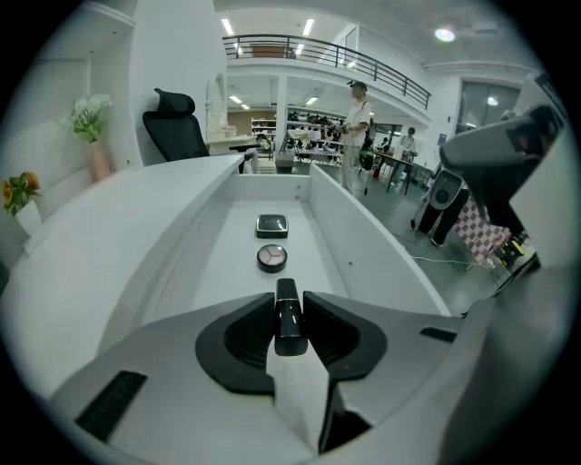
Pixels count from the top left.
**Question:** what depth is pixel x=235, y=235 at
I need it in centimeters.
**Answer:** ~27.0 centimeters

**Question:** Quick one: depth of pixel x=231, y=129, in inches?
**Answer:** ~59.3 inches

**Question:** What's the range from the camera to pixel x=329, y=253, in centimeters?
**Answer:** ~25.0 centimeters

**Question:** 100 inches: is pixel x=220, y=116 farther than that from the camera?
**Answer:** no

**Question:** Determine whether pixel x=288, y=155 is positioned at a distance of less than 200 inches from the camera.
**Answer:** yes

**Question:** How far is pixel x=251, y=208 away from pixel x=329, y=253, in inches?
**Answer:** ~9.2 inches

